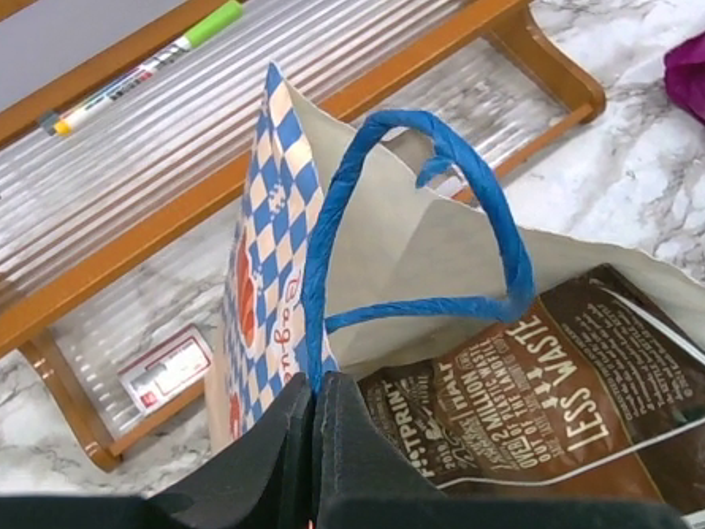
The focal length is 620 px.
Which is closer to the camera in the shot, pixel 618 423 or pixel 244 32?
pixel 618 423

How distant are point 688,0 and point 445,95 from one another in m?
0.255

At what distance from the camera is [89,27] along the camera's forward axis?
1.304 ft

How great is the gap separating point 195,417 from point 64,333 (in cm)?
13.5

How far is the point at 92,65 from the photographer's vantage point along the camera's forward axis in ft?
1.327

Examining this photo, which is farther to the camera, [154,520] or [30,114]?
[30,114]

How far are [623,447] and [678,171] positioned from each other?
35.0 centimetres

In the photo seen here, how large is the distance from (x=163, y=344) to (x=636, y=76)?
47.2cm

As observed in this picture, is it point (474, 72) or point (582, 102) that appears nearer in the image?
point (582, 102)

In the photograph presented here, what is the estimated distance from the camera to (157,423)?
440 millimetres

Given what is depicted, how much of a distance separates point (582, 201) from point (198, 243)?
323 mm

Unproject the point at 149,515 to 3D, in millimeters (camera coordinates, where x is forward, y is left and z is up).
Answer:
(32, 11, -13)

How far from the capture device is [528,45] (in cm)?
55.2

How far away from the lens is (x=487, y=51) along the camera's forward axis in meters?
0.593

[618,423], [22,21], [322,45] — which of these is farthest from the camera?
[322,45]

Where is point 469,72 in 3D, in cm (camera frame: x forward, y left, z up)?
(58.4, -10.8, 17.6)

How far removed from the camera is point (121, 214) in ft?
1.277

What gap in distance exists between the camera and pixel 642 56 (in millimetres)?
580

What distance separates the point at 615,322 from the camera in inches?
10.76

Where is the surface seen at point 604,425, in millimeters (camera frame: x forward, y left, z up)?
(263, -108, -69)

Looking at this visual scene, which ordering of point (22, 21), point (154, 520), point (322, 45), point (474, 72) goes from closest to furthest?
1. point (154, 520)
2. point (22, 21)
3. point (322, 45)
4. point (474, 72)

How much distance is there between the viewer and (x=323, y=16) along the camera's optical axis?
423 millimetres

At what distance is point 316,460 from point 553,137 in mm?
482
